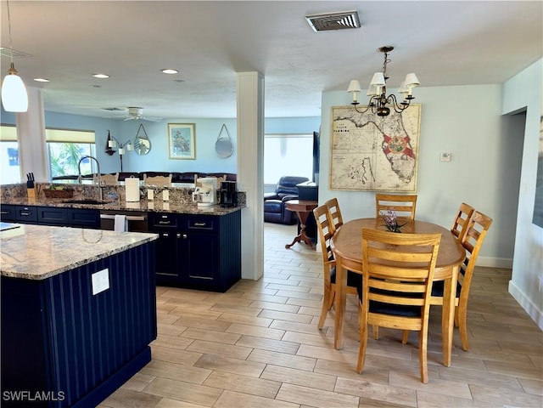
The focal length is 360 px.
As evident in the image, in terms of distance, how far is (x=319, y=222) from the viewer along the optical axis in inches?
120

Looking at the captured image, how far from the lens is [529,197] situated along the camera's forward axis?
11.4ft

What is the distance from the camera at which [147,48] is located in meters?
3.04

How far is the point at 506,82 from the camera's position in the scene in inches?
169

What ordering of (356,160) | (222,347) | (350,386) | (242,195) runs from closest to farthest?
(350,386) → (222,347) → (242,195) → (356,160)

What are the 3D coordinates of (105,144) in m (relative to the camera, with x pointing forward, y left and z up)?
(9.30, 4.23, 1.50)

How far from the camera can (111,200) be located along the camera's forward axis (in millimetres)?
4605

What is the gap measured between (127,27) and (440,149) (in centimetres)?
393

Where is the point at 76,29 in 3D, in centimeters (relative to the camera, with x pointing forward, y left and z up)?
(260, 139, 124)

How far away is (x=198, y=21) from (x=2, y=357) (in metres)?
2.24

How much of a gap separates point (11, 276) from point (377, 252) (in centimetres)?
195

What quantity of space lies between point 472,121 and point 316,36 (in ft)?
9.69

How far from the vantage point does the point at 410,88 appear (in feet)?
9.91

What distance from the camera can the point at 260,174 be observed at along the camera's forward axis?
408 centimetres

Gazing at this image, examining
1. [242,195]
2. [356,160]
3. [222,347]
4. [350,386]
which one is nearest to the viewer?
[350,386]

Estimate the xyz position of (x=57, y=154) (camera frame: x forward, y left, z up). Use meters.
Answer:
(8.09, 4.75, 1.10)

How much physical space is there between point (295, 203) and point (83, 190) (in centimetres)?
300

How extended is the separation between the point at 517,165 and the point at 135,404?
484cm

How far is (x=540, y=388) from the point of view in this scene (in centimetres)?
231

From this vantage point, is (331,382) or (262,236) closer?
(331,382)

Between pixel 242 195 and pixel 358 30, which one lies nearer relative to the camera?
pixel 358 30

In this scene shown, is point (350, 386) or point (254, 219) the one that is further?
point (254, 219)

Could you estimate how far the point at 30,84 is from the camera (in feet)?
15.3
